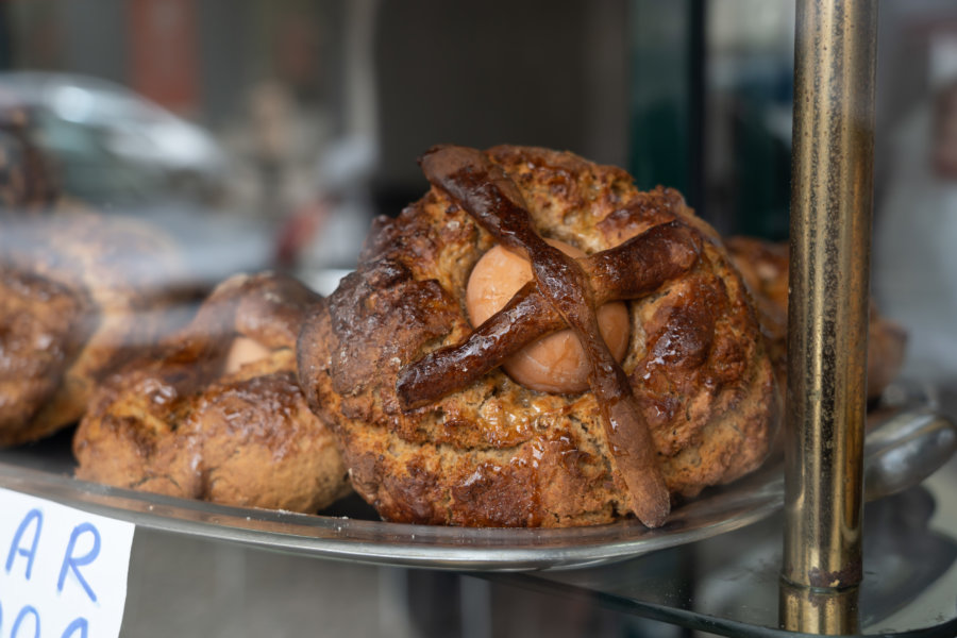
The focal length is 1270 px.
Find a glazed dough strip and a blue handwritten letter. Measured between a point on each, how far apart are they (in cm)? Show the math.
Glazed dough strip: at (568, 302), depth ~ 36.5 cm
Blue handwritten letter: at (81, 559), depth ~ 40.6 cm
Gap in the image plane ~ 17.3 cm
Depth gap = 40.6 - 36.5 = 4.1 cm
Straight-line distance = sqrt(gap in the image plane**2 + depth gap**2) = sqrt(17.3**2 + 4.1**2) = 17.8 cm
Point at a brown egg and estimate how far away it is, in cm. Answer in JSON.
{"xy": [553, 348], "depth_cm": 38.0}
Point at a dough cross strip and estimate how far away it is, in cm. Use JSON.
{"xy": [553, 312], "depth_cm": 36.9}
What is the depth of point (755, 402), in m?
0.398
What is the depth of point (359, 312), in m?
0.394
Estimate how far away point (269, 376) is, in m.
0.442
